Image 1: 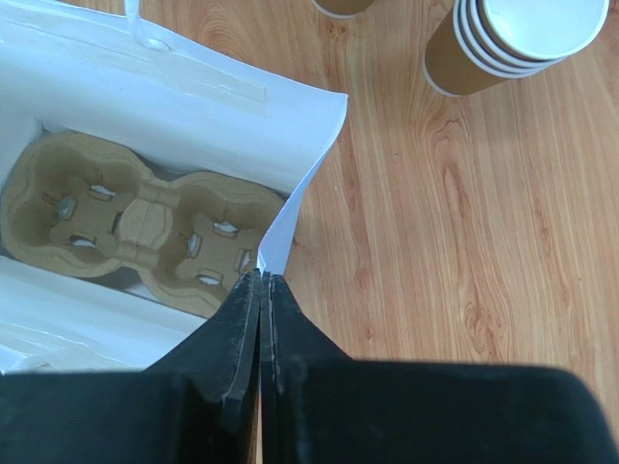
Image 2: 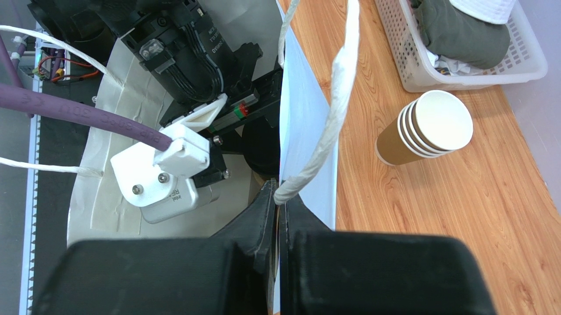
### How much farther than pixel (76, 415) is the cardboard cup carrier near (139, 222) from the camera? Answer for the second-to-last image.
31.3 cm

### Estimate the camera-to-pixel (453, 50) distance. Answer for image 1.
39.0 cm

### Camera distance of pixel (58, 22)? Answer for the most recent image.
31.4 cm

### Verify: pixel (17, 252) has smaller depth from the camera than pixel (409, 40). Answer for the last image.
yes

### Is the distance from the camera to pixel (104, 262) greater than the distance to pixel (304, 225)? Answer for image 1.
no

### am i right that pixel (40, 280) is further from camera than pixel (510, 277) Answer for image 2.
no

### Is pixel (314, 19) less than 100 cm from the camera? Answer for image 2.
yes

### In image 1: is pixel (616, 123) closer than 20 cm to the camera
no

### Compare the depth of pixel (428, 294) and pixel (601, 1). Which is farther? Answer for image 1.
pixel (428, 294)

